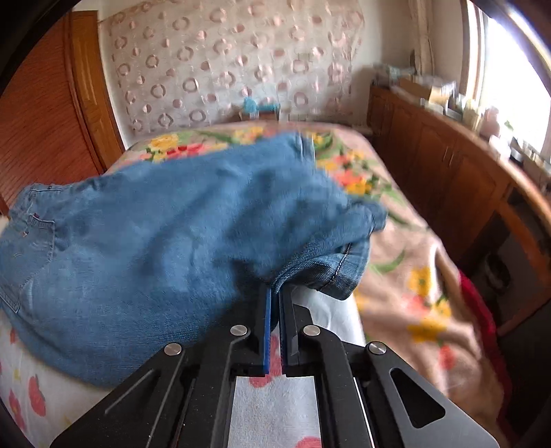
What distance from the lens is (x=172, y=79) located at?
1412mm

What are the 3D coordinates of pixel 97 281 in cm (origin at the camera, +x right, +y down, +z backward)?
(-15.8, 4.0, -14.6)

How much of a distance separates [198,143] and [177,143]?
155 millimetres

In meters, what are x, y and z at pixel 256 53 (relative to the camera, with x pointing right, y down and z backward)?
(-0.146, -1.503, -1.331)

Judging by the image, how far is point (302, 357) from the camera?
7.3 centimetres

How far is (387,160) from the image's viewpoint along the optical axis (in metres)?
1.518

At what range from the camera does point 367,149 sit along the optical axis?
0.967m

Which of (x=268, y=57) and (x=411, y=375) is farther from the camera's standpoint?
(x=268, y=57)

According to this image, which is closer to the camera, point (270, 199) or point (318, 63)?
point (270, 199)

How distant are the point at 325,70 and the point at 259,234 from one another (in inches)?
74.74

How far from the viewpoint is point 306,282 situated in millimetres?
142

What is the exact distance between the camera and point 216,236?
18.6cm

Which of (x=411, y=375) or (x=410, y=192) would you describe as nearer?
(x=411, y=375)

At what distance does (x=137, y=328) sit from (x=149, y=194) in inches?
6.07

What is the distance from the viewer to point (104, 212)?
20.2 centimetres

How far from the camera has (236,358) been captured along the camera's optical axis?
0.071 meters

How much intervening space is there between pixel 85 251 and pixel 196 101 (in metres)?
1.962

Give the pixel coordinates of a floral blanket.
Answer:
(406, 310)
